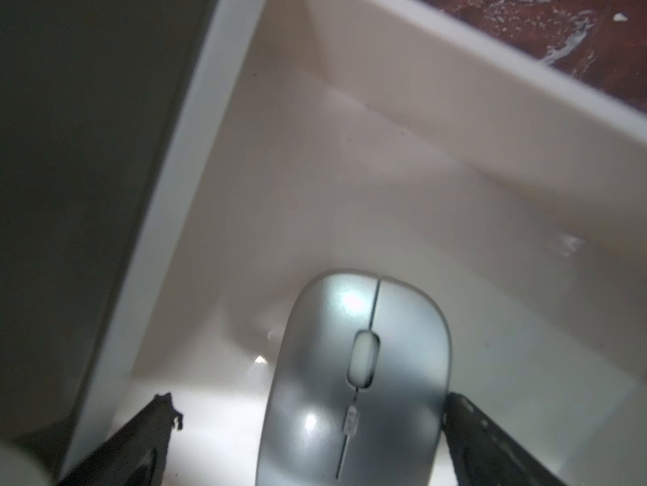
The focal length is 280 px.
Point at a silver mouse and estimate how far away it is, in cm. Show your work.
Position in the image: (360, 384)
Edges: (272, 382), (442, 410)
Span in the image = sqrt((442 - 272)^2 + (410 - 382)^2) = 172 px
Real span ≈ 5.9 cm
Distance from the camera = focal length * real span / span in the image = 280 * 5.9 / 172 = 9.6 cm
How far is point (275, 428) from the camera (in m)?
0.10
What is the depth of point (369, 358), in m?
0.10
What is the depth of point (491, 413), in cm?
12.4
